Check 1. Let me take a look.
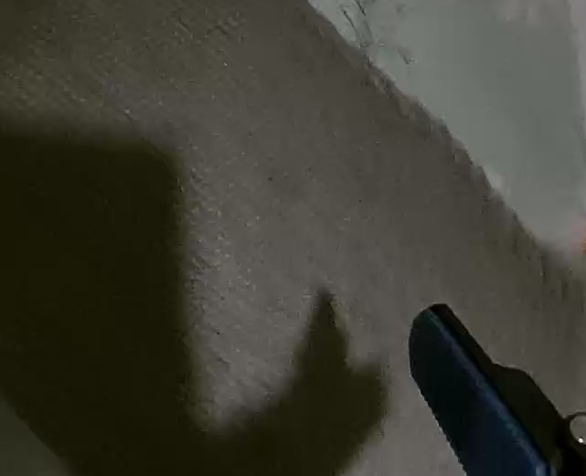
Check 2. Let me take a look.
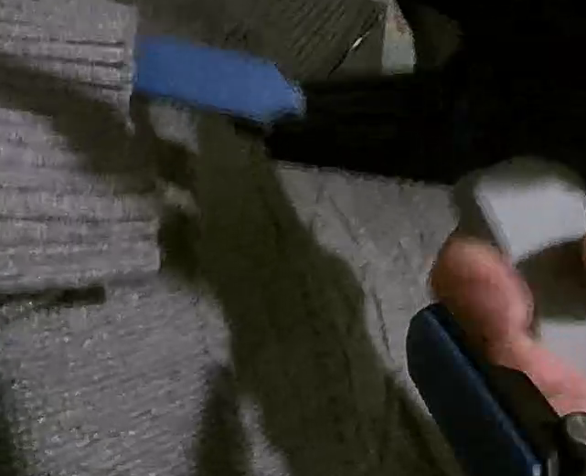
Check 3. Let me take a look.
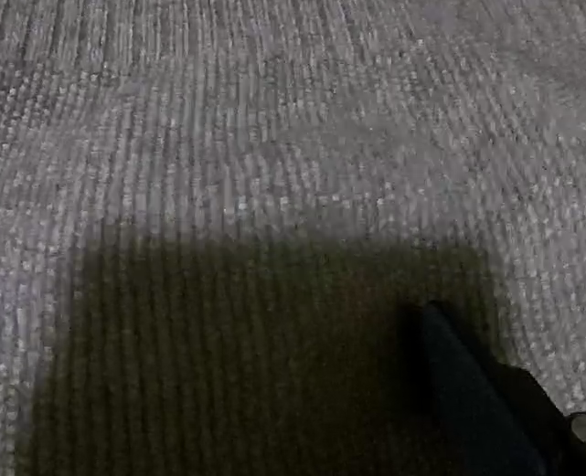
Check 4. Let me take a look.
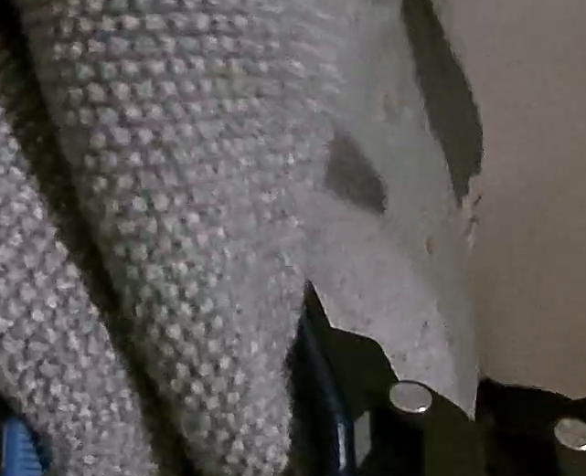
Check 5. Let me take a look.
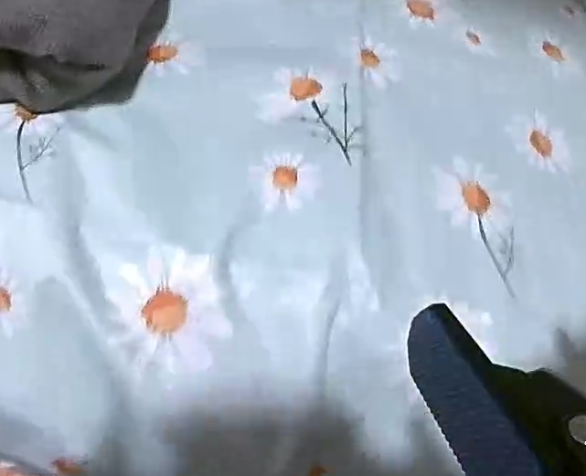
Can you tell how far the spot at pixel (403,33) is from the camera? 0.348 metres
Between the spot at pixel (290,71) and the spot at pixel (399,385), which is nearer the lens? the spot at pixel (399,385)
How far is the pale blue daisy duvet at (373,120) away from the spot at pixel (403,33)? 0.095 metres
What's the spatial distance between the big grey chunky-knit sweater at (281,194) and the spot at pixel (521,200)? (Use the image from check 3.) 0.059 metres
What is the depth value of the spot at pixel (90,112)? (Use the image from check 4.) 0.072 metres
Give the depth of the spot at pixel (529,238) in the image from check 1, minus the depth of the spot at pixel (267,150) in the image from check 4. 0.168 metres
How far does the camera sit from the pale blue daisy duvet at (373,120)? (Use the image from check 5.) 0.293 metres
